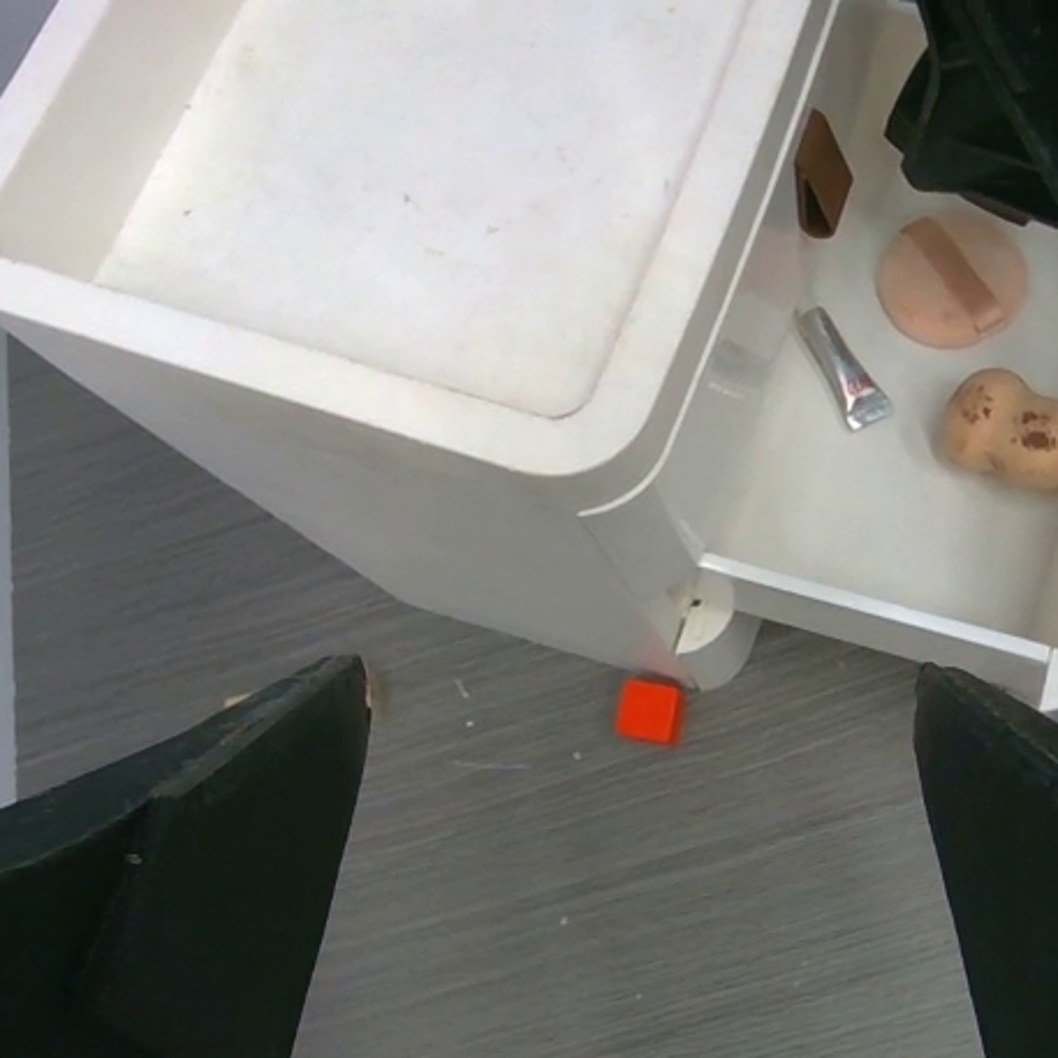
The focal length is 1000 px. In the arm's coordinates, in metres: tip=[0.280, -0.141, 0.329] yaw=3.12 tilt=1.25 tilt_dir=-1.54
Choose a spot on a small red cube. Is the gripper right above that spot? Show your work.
Small red cube: at (651, 700)
Where the gripper would land: (761, 861)
Error right in the image ~ -0.044 m
Error up in the image ~ 0.068 m
Image right, in the arm's axes = (cos(yaw), sin(yaw)) = (cos(3.12), sin(3.12)) = (-1.000, 0.022)
Image up, in the arm's axes = (-sin(yaw), cos(yaw)) = (-0.022, -1.000)
Move = error right * image right + error up * image up = -0.044 * (-1.000, 0.022) + 0.068 * (-0.022, -1.000) = (0.043, -0.069) m
New position = tip + move = (0.280, -0.141) + (0.043, -0.069) = (0.323, -0.210) m
Length of the move = sqrt(0.043**2 + (-0.069)**2) = 0.081 m
Lined up (within 0.02 m)? 0.081 >= 0.02, so no
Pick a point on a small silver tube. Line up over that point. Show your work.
Small silver tube: at (862, 399)
Where the gripper would land: (761, 861)
Error right in the image ~ 0.053 m
Error up in the image ~ 0.169 m
Image right, in the arm's axes = (cos(yaw), sin(yaw)) = (cos(3.12), sin(3.12)) = (-1.000, 0.022)
Image up, in the arm's axes = (-sin(yaw), cos(yaw)) = (-0.022, -1.000)
Move = error right * image right + error up * image up = 0.053 * (-1.000, 0.022) + 0.169 * (-0.022, -1.000) = (-0.057, -0.168) m
New position = tip + move = (0.280, -0.141) + (-0.057, -0.168) = (0.223, -0.309) m
Length of the move = sqrt((-0.057)**2 + (-0.168)**2) = 0.177 m
Lined up already (within 0.02 m)? 0.177 >= 0.02, so no
